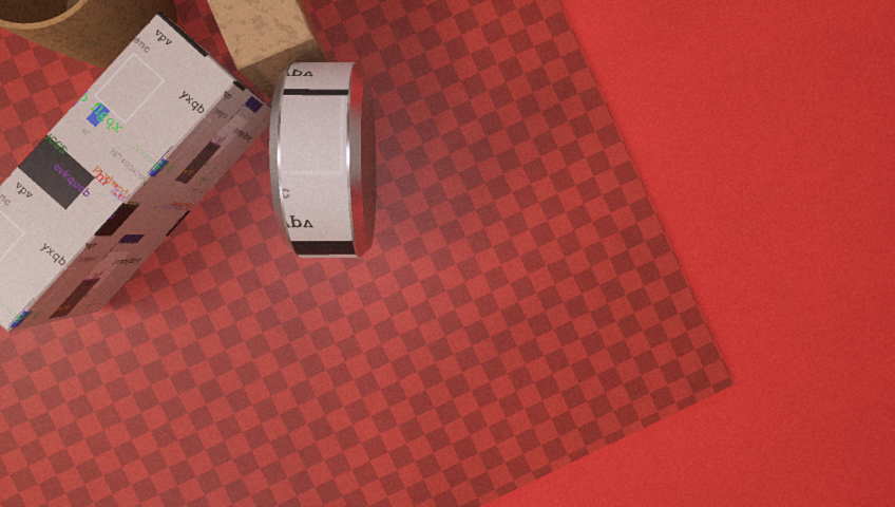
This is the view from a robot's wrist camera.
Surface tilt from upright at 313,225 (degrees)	46
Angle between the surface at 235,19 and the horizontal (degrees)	0
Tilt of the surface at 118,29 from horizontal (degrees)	88
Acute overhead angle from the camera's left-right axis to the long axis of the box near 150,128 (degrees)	48
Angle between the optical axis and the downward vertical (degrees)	2
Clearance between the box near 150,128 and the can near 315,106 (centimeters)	1.4
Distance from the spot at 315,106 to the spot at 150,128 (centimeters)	6.7
